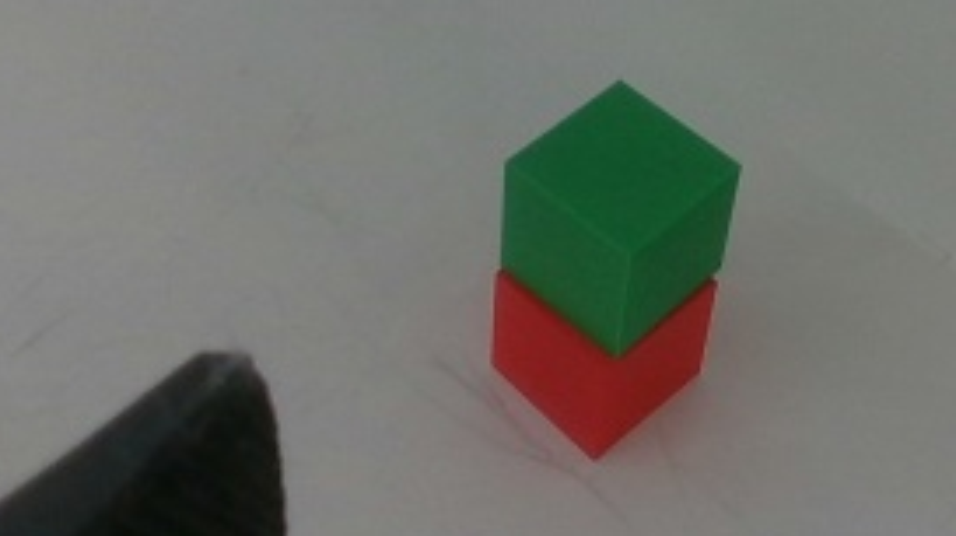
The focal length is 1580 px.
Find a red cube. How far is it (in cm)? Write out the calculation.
Position in the image: (593, 387)
Edges: (495, 361), (694, 371)
Apparent size = √((694 - 495)² + (371 - 361)²) = 199 px
True size ≈ 6.6 cm
Distance = focal length · true size / apparent size = 1580 · 6.6 / 199 = 52.4 cm
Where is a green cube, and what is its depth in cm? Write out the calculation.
Position in the image: (618, 183)
Edges: (546, 298), (685, 127)
Apparent size = √((685 - 546)² + (298 - 127)²) = 220 px
True size ≈ 6.8 cm
Distance = focal length · true size / apparent size = 1580 · 6.8 / 220 = 48.8 cm
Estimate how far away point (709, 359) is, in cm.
55.2
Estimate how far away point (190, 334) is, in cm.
53.2
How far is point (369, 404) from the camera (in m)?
0.52
